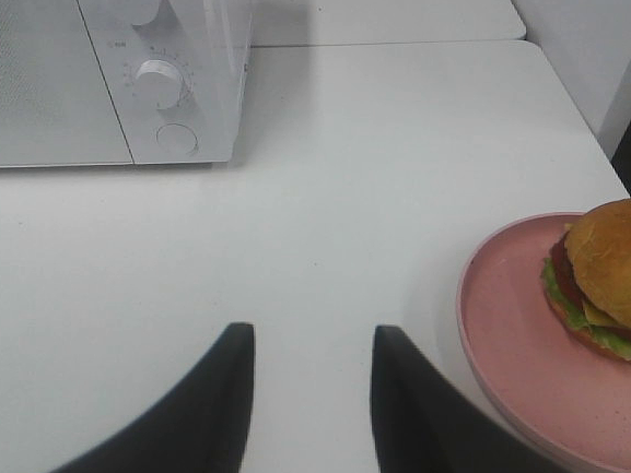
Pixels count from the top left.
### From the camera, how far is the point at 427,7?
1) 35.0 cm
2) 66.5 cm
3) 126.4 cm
2)

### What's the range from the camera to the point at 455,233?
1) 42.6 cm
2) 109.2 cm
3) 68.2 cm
1)

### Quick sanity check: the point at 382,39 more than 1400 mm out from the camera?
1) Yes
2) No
2)

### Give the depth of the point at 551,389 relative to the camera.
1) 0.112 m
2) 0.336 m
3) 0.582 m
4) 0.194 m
2)

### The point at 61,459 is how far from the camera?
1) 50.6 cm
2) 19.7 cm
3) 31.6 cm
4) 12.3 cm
3)

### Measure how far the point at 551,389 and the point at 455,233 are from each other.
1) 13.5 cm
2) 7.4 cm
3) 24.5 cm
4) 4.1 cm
1)

